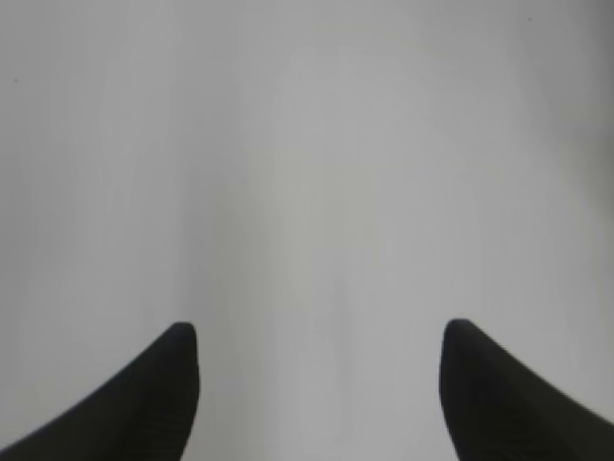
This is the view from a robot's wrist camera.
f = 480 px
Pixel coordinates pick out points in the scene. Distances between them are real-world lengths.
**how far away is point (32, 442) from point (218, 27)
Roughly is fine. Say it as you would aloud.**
Thirty-eight centimetres.

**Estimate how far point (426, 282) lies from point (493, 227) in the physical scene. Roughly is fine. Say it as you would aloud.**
Seven centimetres.

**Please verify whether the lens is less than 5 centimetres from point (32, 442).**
No.

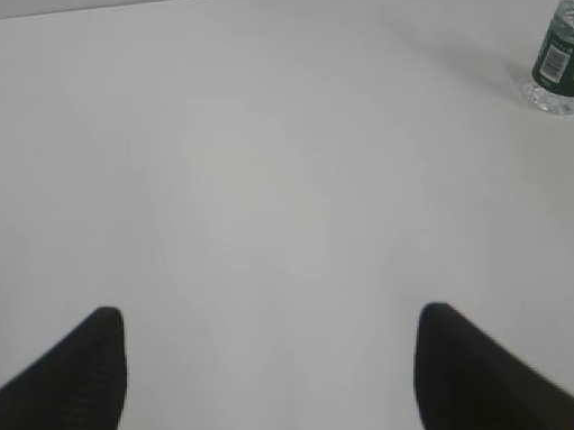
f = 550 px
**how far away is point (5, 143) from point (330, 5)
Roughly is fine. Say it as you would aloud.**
Forty centimetres.

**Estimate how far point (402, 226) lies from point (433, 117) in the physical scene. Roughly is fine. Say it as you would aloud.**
Fourteen centimetres.

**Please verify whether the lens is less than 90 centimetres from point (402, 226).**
Yes.

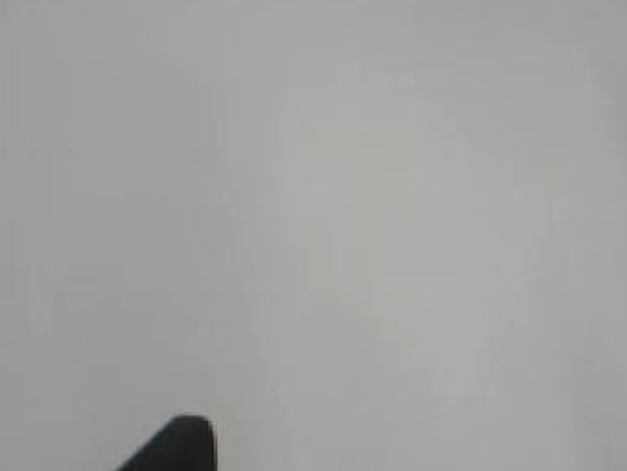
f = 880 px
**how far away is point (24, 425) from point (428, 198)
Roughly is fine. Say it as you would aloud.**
Twenty-three centimetres.

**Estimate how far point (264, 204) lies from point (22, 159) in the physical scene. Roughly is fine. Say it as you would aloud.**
Fourteen centimetres.

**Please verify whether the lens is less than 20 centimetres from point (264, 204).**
No.

